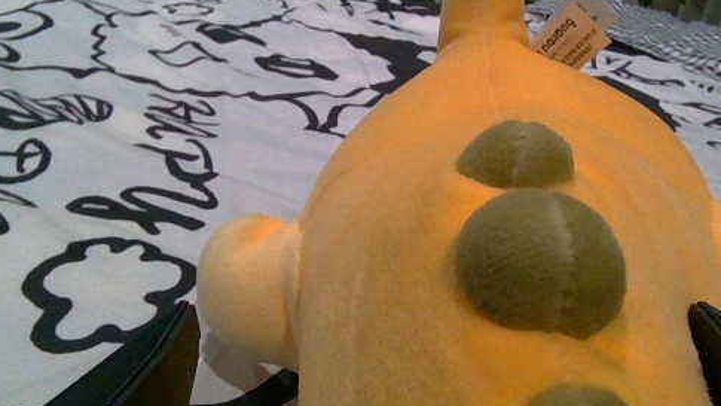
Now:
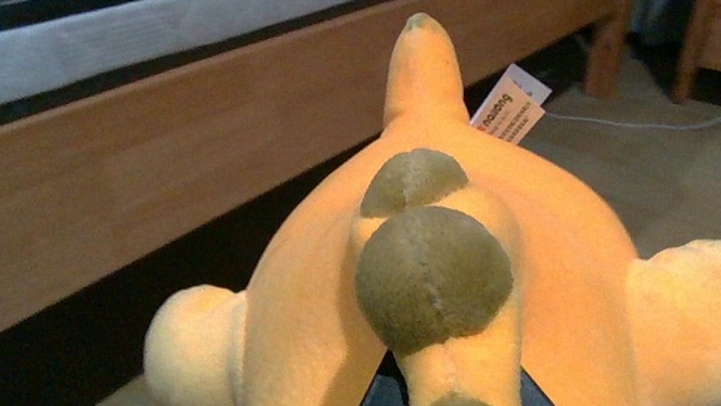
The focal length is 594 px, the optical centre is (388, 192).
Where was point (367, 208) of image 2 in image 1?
moved
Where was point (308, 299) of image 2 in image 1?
moved
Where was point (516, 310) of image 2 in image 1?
moved
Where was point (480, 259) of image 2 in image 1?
moved
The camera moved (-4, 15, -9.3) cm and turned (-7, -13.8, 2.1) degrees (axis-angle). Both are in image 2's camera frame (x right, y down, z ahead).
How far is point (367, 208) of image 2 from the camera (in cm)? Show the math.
Same point in image 1: it moved, so can't triangulate
Depth ≈ 8.1 cm
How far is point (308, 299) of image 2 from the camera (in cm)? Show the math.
Same point in image 1: it moved, so can't triangulate
Depth ≈ 12.1 cm
